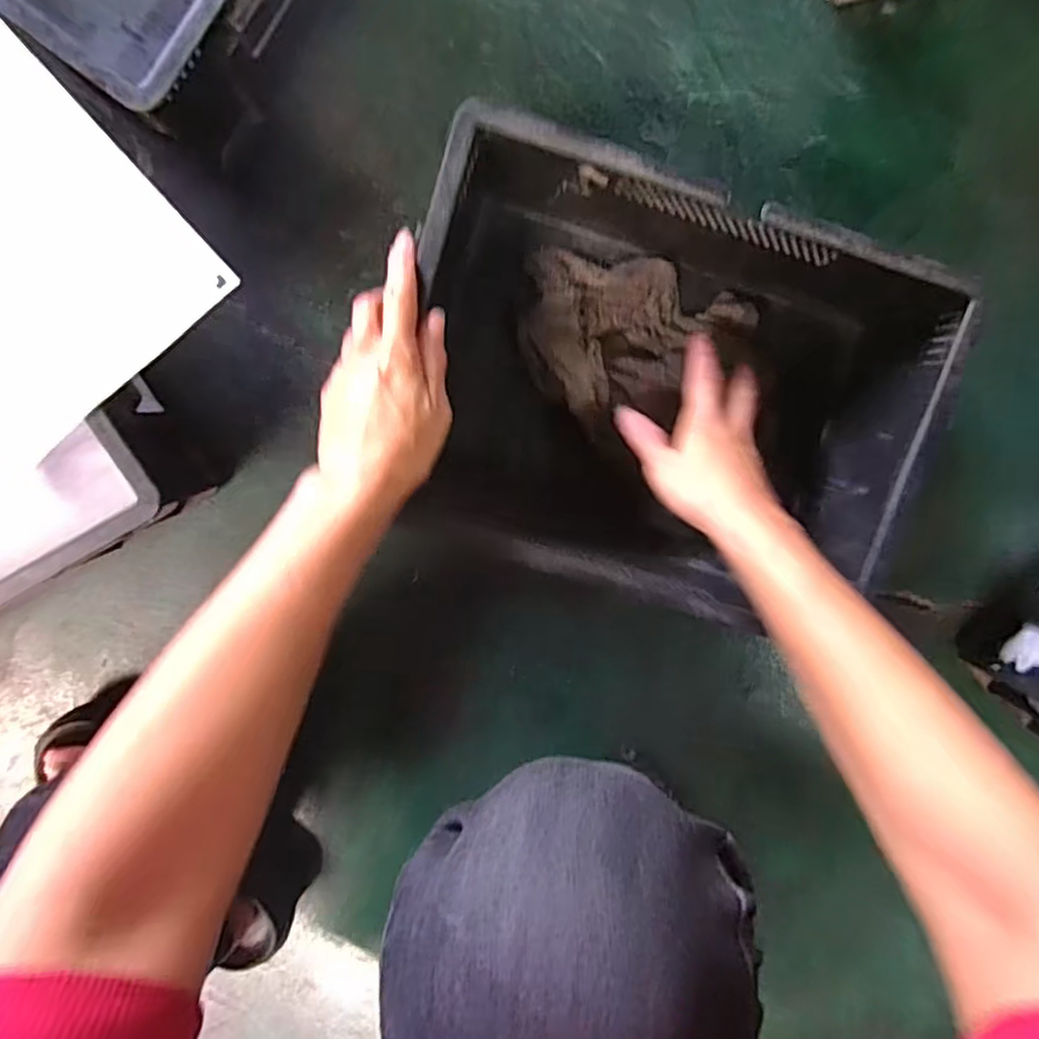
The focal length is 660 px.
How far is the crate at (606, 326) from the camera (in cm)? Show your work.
Opposite edges: (417, 248), (937, 433)
Actual size ≈ 38.4 cm
Apparent size = sqrt((937 - 417)^2 + (433 - 248)^2) = 552 px
Distance from the camera = focal length * actual size / apparent size = 660 * 38.4 / 552 = 45.9 cm
